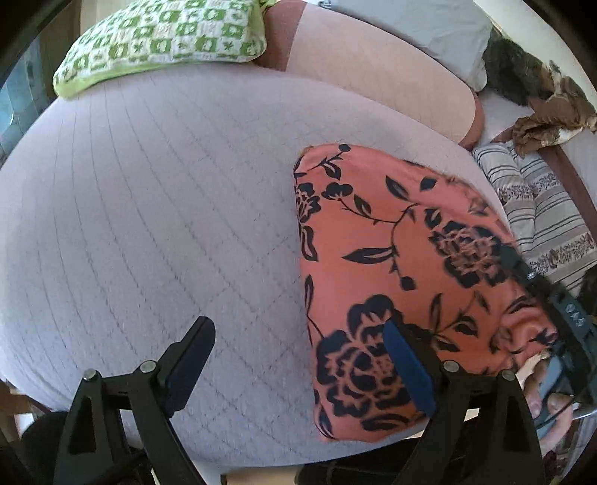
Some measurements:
The spot at (197, 291) is at a depth of 18.3cm.
The spot at (383, 144) is at a depth of 37.3cm.
The spot at (318, 198) is at a depth of 20.6cm.
